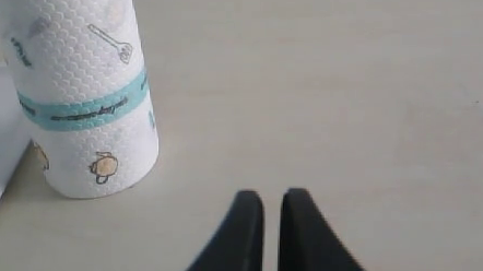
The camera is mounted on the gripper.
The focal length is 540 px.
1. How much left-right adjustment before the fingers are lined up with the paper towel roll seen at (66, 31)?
left 11.6 cm
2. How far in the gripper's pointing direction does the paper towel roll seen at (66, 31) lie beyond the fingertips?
19.7 cm
